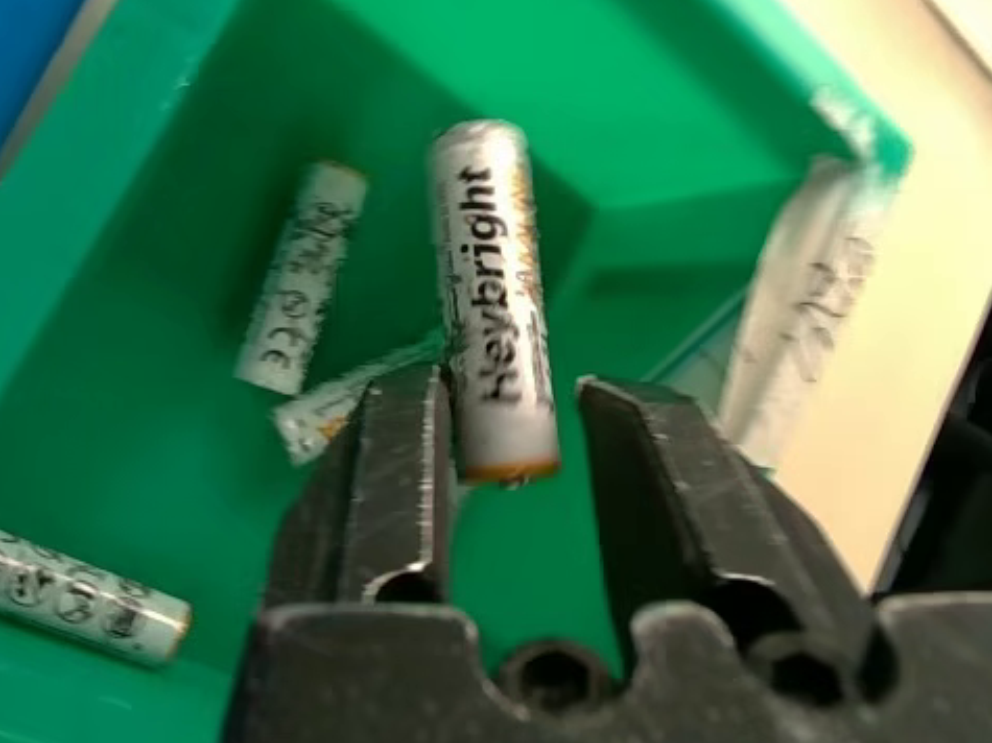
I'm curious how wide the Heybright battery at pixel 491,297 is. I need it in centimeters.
roughly 1.4cm
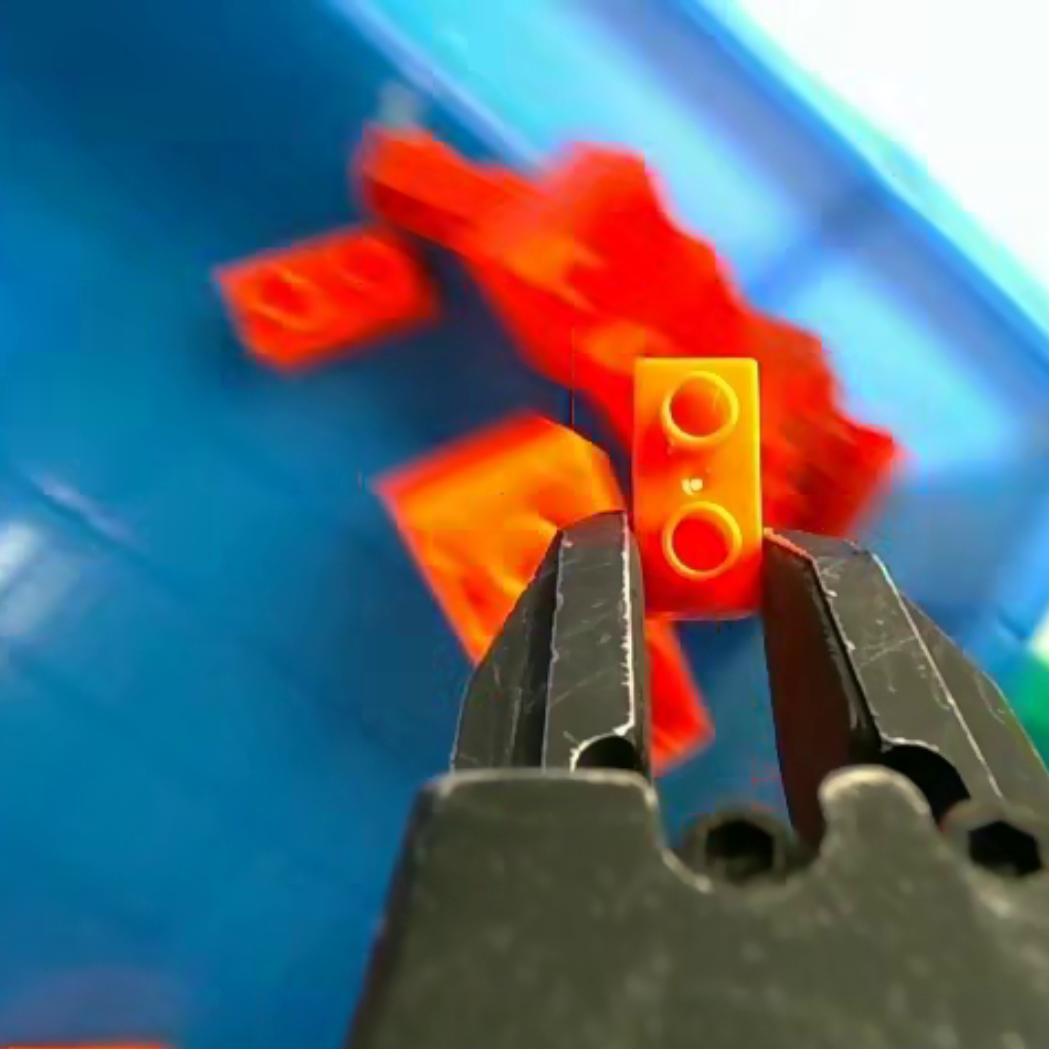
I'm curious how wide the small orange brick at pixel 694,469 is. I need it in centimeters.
roughly 1.6cm
